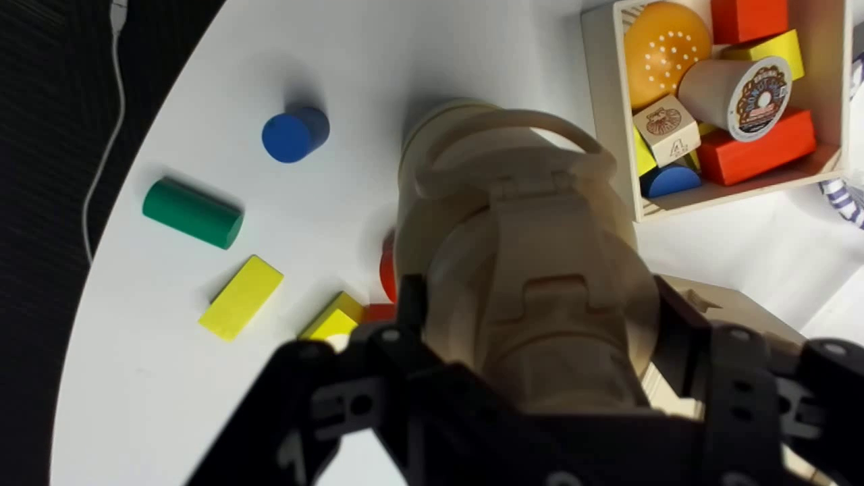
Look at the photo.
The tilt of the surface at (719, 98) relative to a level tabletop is 77°.
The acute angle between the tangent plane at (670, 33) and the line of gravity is 79°.
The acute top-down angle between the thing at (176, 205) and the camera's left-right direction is 25°.
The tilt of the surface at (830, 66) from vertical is 8°.
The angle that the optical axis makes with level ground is 70°.
